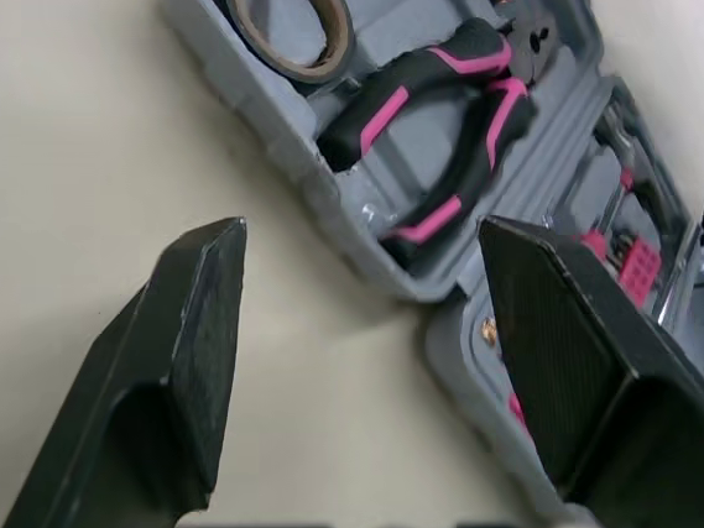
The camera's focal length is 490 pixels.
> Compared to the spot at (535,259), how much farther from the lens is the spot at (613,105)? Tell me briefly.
It's 181mm deeper.
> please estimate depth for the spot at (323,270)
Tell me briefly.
Roughly 151mm.
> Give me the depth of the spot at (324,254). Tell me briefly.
Close to 152mm.
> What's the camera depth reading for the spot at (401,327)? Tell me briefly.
About 164mm from the camera.
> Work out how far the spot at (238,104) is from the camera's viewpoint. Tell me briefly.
That's 141mm.
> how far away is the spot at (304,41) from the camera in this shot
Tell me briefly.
The spot at (304,41) sits about 151mm away.
